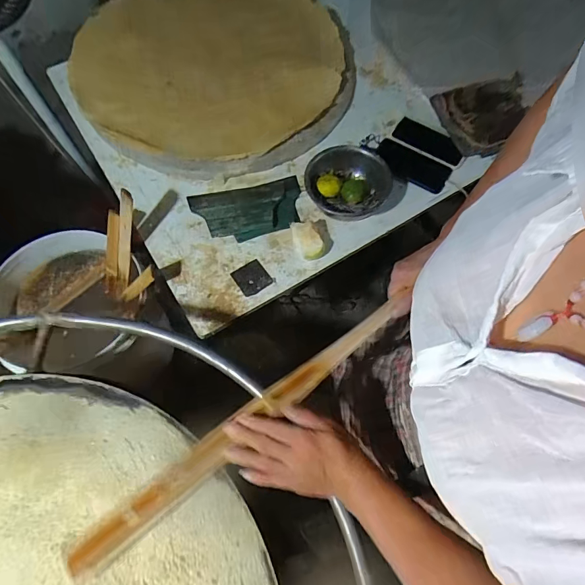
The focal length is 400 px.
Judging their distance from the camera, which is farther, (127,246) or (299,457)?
(127,246)

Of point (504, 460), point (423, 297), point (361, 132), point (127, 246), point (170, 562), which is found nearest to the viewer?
point (504, 460)

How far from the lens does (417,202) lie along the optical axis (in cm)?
82.7

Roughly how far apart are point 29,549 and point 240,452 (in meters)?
0.240

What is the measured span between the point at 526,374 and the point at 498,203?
0.430 ft

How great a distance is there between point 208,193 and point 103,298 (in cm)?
30.2

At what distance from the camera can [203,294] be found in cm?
74.8

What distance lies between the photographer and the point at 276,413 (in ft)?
1.598

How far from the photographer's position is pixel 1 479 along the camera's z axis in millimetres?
460

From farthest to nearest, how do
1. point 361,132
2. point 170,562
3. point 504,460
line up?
1. point 361,132
2. point 170,562
3. point 504,460

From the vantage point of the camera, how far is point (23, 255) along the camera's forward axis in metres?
0.779

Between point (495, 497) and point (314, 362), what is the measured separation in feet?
1.025

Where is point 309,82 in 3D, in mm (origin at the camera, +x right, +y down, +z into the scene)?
(40, -501, 964)

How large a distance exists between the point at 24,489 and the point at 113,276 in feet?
1.460

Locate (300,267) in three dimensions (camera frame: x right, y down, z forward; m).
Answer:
(0.016, -0.048, 0.772)

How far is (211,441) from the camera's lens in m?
0.473

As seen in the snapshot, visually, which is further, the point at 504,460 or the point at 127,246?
the point at 127,246

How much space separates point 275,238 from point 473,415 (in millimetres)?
602

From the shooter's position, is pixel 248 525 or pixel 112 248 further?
pixel 112 248

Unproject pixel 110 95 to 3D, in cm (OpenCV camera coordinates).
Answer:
(-39.8, -43.1, 88.1)

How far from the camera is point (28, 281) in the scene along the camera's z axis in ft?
2.608

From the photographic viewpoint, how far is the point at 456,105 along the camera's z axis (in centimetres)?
90.2

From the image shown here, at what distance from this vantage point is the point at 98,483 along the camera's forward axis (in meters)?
0.457
